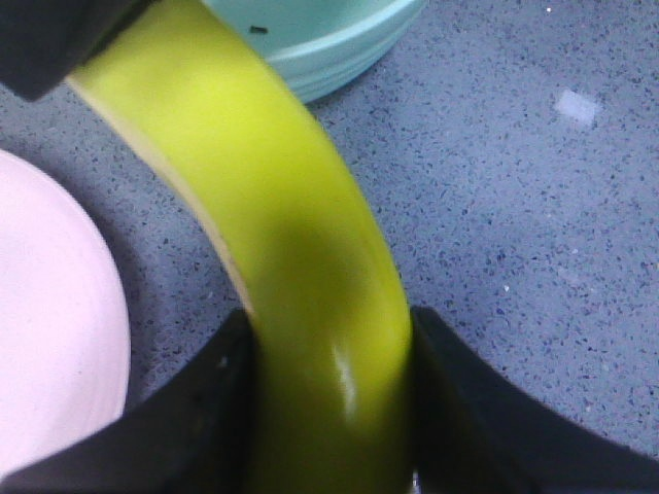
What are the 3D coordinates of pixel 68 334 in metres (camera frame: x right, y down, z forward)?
(-0.107, 0.044, 0.209)

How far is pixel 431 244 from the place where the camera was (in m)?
0.233

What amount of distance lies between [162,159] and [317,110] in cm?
15.8

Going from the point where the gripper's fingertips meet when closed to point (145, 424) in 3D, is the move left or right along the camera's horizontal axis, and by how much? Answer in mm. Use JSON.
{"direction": "left", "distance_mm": 25}

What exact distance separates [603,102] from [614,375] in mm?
133

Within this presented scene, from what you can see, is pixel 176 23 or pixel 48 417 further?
pixel 48 417

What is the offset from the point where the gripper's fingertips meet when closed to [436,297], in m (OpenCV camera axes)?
(0.048, -0.001, 0.111)

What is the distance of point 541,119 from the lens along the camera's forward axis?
0.255 meters

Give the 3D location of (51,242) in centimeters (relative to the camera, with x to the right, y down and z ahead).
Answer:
(-11.6, 0.7, 21.4)

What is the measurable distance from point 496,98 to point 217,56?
19.1 cm

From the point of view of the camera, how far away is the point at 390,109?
25.3 centimetres

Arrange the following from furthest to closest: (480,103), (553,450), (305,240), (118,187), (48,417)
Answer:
1. (480,103)
2. (118,187)
3. (48,417)
4. (305,240)
5. (553,450)

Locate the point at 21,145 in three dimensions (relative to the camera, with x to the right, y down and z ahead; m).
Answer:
(-0.144, -0.037, 0.238)

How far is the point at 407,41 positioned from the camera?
0.867ft

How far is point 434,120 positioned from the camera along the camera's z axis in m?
0.252

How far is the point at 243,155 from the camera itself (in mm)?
98

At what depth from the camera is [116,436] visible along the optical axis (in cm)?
6.8

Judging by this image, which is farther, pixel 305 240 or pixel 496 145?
pixel 496 145

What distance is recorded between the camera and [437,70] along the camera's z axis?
261 mm

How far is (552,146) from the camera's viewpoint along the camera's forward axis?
0.251 m

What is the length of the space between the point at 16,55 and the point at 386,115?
0.178 meters

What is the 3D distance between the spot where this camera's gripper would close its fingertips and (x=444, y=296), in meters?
0.122

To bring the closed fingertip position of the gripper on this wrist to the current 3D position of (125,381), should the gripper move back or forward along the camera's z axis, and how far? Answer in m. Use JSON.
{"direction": "forward", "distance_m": 0.087}

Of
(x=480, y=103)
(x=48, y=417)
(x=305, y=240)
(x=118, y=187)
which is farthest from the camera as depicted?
(x=480, y=103)

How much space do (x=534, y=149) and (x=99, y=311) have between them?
211mm

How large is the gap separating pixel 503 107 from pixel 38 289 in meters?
0.229

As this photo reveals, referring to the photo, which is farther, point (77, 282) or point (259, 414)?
point (77, 282)
